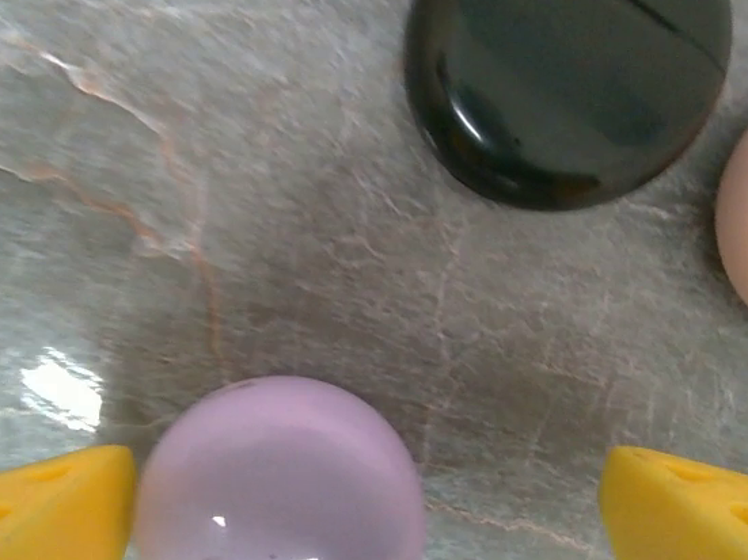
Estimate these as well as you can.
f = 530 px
With the photo rotated by one half turn, is the lilac disc located at (281, 494) to the left or right of the black disc located at (565, 72)? -> right
If the picture were gradually cropped from its left side, which of the lilac disc located at (281, 494) or the black disc located at (565, 72) would survive longer? -> the black disc
If the photo is revealed on screen with a downward wipe, which of the black disc located at (565, 72) or the lilac disc located at (281, 494) shows up first? -> the black disc
